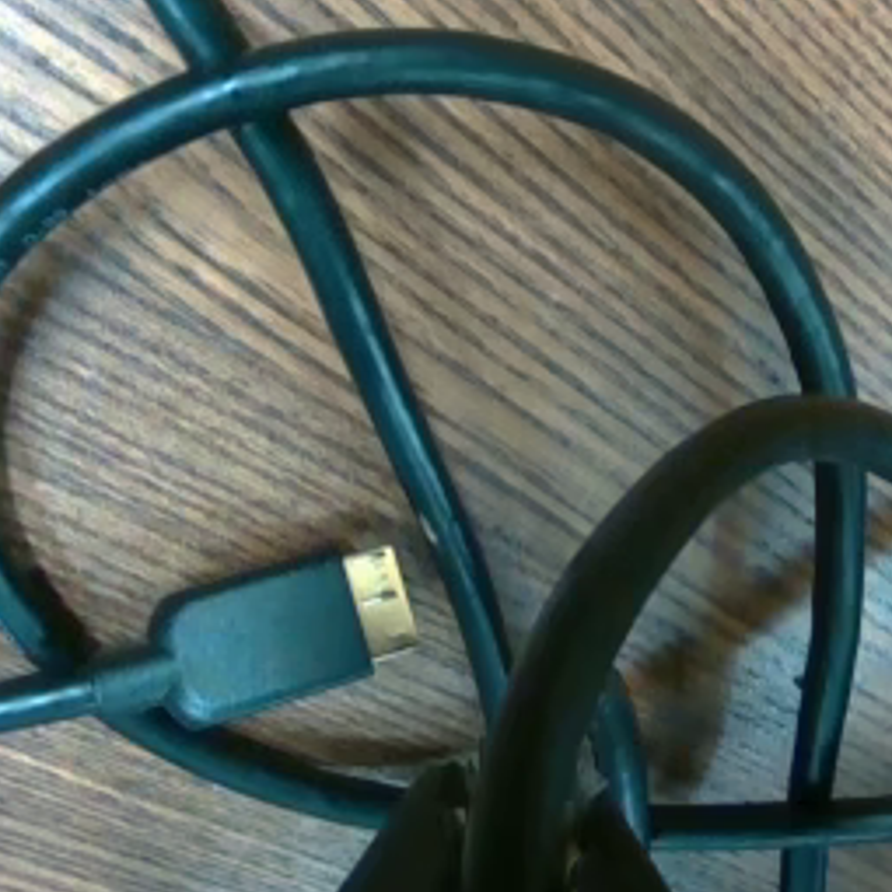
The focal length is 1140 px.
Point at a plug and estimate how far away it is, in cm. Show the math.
Position in the image: (278, 634)
Edges: (175, 665), (407, 599)
Size in the image = √((407 − 175)² + (665 − 599)²) = 241 px
Actual size ≈ 2.6 cm
Depth = focal length × actual size ÷ size in the image = 1140 × 2.6 ÷ 241 = 12.3 cm
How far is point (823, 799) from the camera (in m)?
0.15
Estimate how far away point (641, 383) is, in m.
0.14
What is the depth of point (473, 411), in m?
0.13
